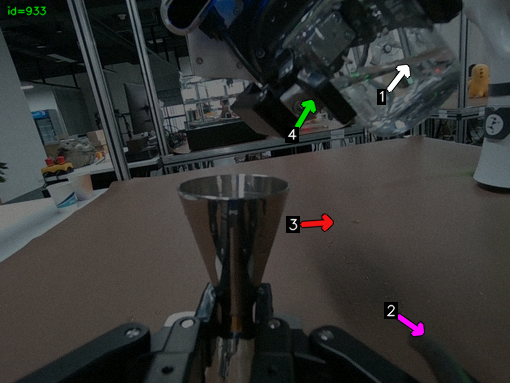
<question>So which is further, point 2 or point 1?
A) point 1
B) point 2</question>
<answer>B</answer>
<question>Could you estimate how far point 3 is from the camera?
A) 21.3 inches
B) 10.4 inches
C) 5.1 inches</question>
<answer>A</answer>
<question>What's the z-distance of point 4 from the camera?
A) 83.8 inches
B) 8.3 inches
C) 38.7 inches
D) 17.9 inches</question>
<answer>B</answer>
